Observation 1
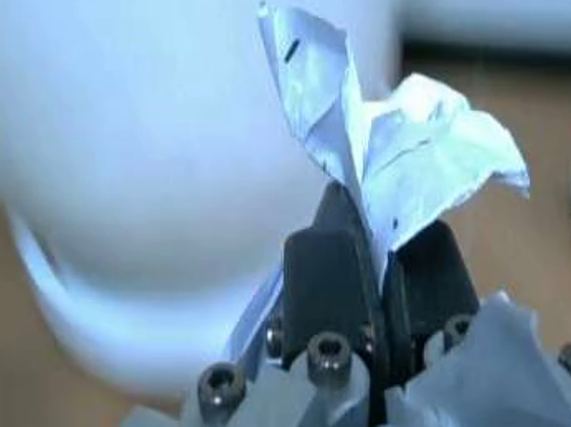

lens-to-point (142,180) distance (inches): 13.4
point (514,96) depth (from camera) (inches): 27.0
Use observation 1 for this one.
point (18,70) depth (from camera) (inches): 12.0
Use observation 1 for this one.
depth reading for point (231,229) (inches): 14.7
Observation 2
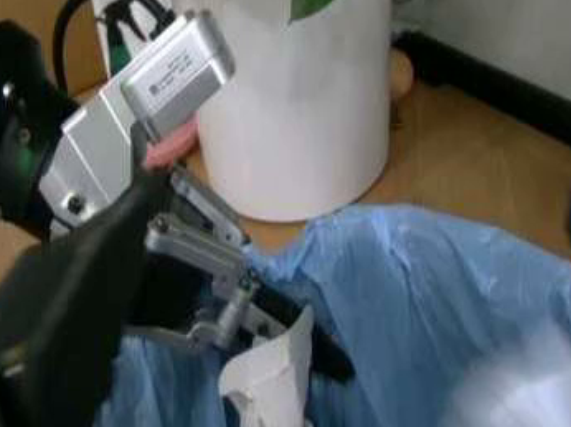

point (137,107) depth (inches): 8.3
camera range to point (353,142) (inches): 33.4
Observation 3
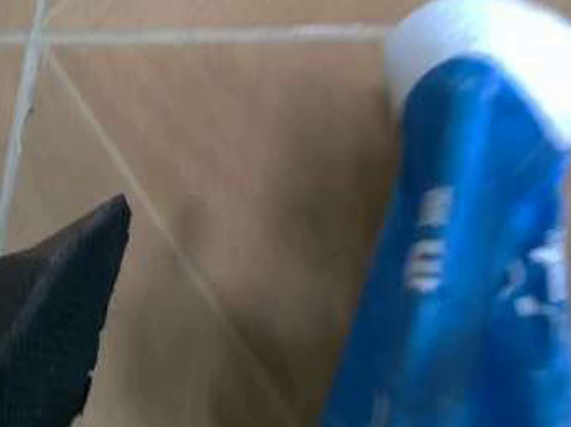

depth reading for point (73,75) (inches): 7.3
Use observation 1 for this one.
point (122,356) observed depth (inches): 17.0
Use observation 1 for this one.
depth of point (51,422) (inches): 18.6
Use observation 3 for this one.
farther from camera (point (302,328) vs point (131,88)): point (131,88)
